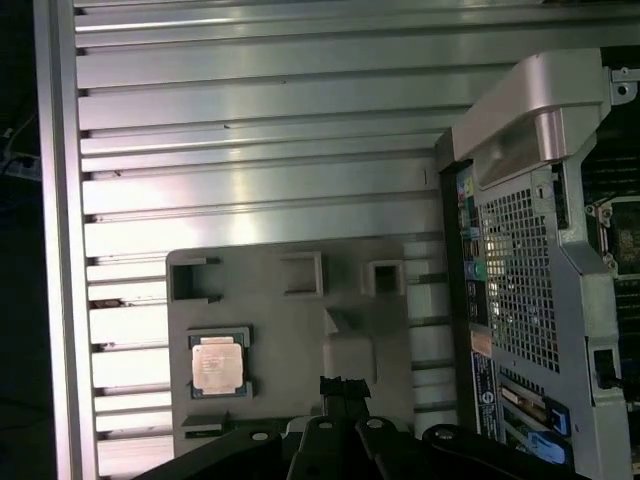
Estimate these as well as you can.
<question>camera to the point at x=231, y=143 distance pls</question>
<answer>371 millimetres</answer>
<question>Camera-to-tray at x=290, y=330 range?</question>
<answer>358 millimetres</answer>
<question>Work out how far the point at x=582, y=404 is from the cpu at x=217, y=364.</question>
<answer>264 millimetres</answer>
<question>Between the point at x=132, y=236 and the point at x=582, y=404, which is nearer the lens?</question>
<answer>the point at x=582, y=404</answer>
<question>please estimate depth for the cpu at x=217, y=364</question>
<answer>341 millimetres</answer>
